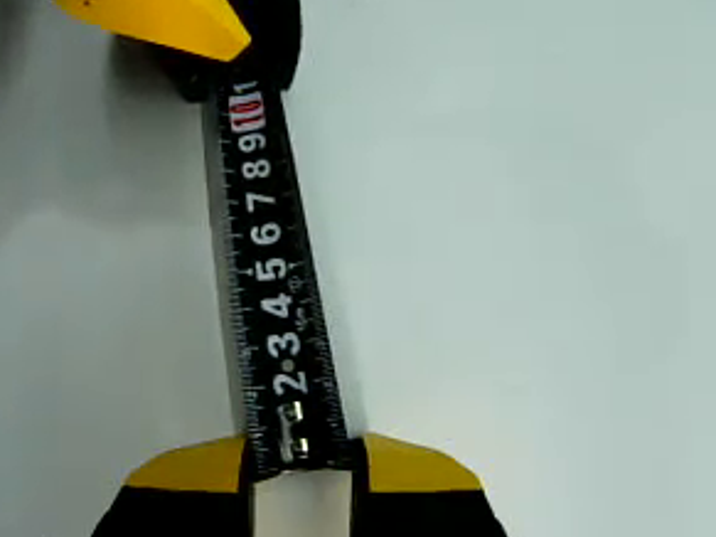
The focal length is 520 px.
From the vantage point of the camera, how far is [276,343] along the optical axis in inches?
4.75

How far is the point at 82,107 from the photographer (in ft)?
0.526

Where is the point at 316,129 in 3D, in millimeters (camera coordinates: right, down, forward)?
(-13, -45, 164)

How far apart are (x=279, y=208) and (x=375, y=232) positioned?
37 millimetres

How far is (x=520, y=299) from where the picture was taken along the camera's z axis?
15.4 cm

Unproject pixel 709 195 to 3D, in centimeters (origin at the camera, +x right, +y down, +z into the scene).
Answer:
(13.8, -2.1, 17.0)

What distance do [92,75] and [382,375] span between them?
146mm

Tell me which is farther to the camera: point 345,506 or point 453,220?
point 453,220

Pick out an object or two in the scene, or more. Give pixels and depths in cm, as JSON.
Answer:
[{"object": "numbered blade", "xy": [269, 294], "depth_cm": 12.4}]

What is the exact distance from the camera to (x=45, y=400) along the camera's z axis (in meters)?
0.133

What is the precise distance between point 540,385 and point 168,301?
11.2cm

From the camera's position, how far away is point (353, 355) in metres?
0.146

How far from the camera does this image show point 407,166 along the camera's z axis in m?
0.163

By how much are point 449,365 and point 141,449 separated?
90 mm

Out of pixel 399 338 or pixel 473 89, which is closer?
pixel 399 338

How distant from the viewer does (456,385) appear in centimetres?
14.5

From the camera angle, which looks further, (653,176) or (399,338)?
(653,176)

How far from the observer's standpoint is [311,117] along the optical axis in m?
0.165
